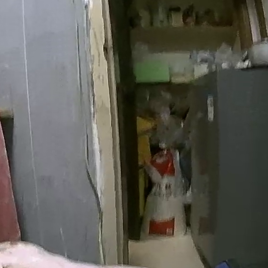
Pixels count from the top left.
In the comparison between the spot at pixel 258,84 and the spot at pixel 187,234, the closer to the camera is the spot at pixel 258,84.
As the crow flies, the spot at pixel 163,171 to the spot at pixel 182,113 is 33 centimeters.
From where the picture was taken, the spot at pixel 163,171 is about 160 centimeters away.
Out of the spot at pixel 136,132 and the spot at pixel 204,13, the one further from the camera is the spot at pixel 204,13.
As far as I can tell, the spot at pixel 182,113 is 161 centimeters from the camera.
